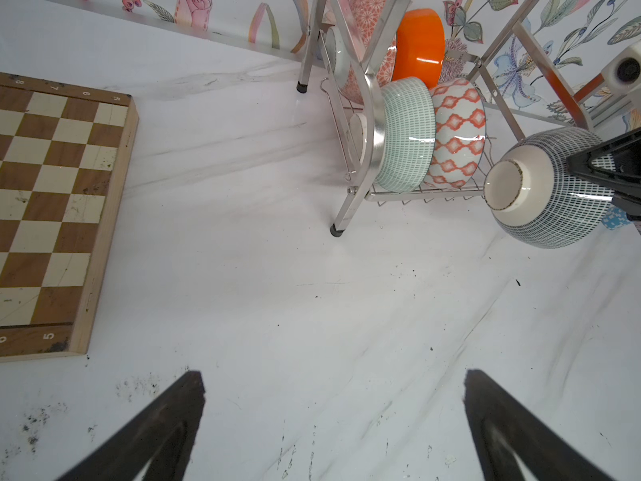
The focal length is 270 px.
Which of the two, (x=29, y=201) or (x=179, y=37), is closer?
(x=29, y=201)

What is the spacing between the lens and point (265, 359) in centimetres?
26.0

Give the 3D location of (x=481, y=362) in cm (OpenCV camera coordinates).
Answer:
(19.5, 13.8, 31.7)

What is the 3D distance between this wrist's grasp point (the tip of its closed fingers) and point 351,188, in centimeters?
18.8

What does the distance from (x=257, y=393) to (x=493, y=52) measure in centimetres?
57.1

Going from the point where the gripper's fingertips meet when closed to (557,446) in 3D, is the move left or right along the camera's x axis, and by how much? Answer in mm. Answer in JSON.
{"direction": "right", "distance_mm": 50}

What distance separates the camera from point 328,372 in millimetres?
269

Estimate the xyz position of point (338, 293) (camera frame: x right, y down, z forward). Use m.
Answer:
(0.021, 0.055, 0.303)

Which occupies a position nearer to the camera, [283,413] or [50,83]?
[283,413]

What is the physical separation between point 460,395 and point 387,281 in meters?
0.140

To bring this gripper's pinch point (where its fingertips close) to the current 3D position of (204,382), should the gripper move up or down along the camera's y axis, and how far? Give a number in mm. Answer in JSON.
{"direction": "down", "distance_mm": 66}

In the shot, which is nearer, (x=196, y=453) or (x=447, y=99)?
(x=196, y=453)

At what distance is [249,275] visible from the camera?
285 millimetres

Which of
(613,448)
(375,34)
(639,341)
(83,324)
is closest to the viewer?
(375,34)

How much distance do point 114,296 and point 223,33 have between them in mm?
408

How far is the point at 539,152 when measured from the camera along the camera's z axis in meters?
0.232

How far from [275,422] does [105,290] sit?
0.603ft

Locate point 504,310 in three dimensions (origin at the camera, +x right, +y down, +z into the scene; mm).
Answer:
(251, 89, 356)

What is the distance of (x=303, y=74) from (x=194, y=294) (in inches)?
12.49

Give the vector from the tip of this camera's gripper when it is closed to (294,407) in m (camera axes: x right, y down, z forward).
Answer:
(-0.028, 0.094, 0.155)

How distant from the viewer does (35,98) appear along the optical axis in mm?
267

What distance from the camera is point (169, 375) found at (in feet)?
0.778

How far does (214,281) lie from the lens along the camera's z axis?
275 millimetres

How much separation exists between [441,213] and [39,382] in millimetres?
451

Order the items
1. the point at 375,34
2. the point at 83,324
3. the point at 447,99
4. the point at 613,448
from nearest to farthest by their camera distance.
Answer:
the point at 375,34, the point at 83,324, the point at 447,99, the point at 613,448

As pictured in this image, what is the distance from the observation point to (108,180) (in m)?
0.257

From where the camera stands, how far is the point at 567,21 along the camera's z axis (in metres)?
0.469
